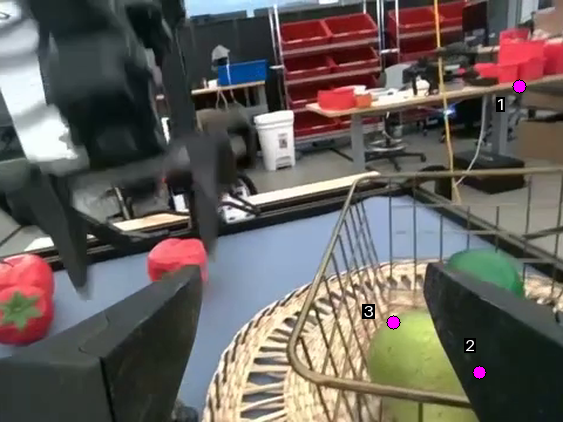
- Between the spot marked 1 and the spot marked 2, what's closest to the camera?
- the spot marked 2
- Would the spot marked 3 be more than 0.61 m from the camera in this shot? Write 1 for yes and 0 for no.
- 0
